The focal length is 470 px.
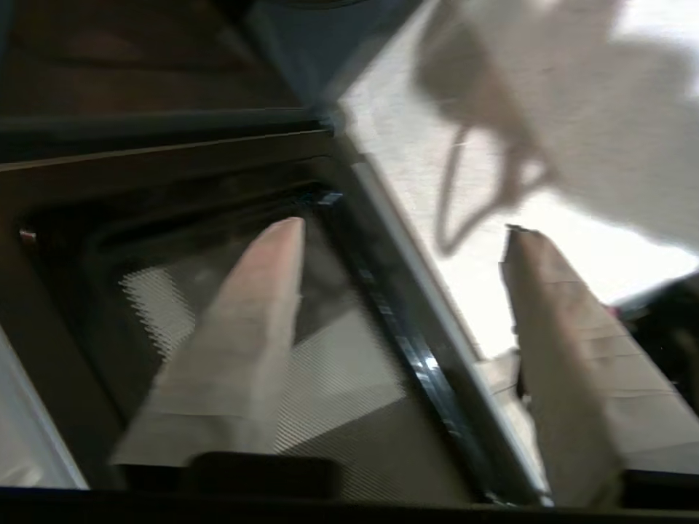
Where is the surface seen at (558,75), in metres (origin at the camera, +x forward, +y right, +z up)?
(0.283, 0.127, 0.114)

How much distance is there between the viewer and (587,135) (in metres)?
0.285

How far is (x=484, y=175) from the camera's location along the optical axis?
1.073 ft

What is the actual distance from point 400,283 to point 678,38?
0.796 feet

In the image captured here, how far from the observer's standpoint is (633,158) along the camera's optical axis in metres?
0.275

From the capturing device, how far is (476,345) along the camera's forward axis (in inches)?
14.71

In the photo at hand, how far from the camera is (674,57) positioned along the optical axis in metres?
0.250

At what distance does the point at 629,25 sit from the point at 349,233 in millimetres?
240

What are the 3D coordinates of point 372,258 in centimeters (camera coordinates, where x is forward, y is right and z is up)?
(40.1, 1.9, 0.3)

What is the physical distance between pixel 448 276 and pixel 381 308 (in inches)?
2.86

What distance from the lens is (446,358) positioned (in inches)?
15.42

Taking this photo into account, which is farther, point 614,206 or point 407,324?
point 407,324

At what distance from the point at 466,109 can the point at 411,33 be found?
0.215 feet

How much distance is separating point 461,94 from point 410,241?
118 mm

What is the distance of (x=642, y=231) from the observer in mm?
285

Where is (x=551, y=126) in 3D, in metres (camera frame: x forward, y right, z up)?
(0.294, 0.128, 0.086)

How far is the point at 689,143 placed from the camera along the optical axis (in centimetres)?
25.9

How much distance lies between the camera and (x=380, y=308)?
41.2 cm

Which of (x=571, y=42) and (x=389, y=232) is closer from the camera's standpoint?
(x=571, y=42)
